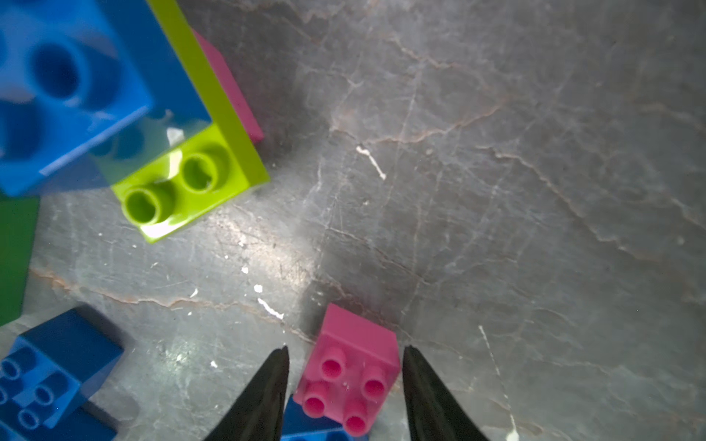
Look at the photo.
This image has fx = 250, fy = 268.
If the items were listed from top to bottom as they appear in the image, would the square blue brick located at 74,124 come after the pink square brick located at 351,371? no
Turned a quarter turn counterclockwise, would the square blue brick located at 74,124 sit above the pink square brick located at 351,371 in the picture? no
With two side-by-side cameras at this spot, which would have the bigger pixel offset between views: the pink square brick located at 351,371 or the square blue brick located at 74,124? the square blue brick
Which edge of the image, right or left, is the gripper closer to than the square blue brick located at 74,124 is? right
